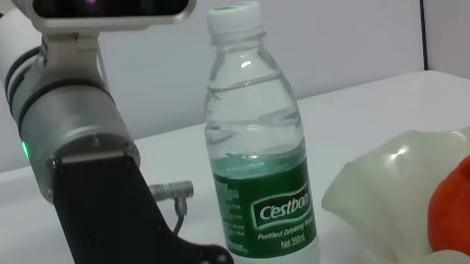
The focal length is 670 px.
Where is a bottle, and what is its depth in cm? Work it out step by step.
Location: (253, 123)
Edge pixels: (208, 156), (304, 140)
Size in the image = √((304 - 208)² + (156 - 140)²) = 97 px
Real size ≈ 5.9 cm
Distance from the camera = focal length × real size / size in the image = 670 × 5.9 / 97 = 40.8 cm
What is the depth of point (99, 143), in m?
0.340
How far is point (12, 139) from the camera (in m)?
0.791
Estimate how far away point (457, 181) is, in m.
0.400
